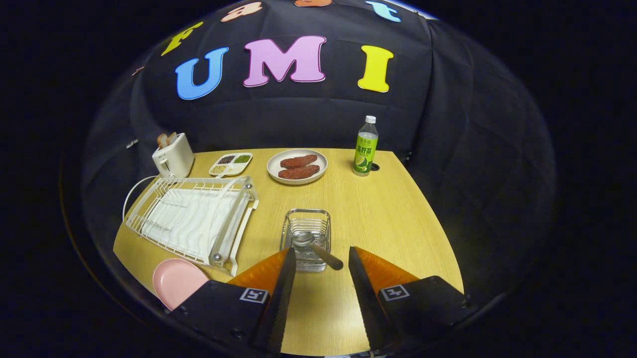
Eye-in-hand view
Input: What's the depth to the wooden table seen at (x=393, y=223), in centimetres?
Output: Approx. 36 cm.
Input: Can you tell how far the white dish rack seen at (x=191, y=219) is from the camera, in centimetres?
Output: Approx. 33 cm.
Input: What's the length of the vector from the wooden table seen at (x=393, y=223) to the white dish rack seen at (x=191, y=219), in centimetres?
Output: Approx. 53 cm.
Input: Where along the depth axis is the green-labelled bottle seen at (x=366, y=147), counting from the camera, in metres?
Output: Approx. 0.46 m.
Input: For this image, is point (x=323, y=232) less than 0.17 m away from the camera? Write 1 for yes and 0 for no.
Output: 0
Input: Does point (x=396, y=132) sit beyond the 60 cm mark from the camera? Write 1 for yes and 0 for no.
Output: 1
